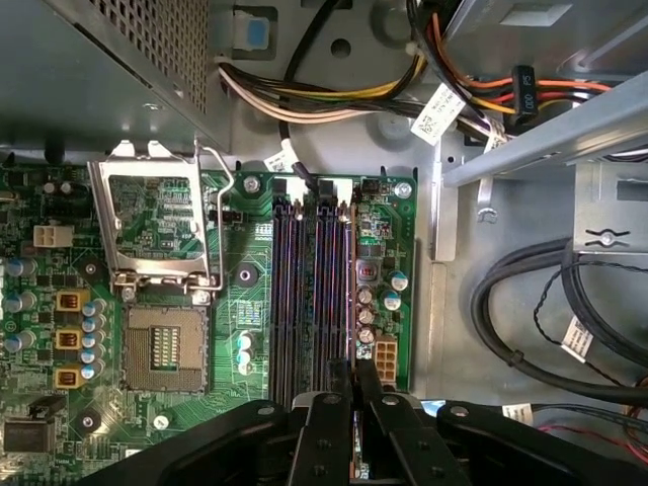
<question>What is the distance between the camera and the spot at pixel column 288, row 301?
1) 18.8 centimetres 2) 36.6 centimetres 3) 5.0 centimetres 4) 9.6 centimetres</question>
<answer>1</answer>
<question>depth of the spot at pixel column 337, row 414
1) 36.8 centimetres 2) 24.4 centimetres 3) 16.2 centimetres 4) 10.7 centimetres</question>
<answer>4</answer>
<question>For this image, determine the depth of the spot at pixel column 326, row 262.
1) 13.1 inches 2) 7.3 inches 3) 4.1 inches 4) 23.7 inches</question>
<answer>2</answer>
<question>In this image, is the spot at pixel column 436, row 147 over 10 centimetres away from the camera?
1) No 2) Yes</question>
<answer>2</answer>
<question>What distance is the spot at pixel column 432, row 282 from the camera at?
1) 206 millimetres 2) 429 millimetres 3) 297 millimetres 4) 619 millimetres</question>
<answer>1</answer>
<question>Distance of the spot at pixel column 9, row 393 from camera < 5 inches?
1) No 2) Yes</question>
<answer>1</answer>
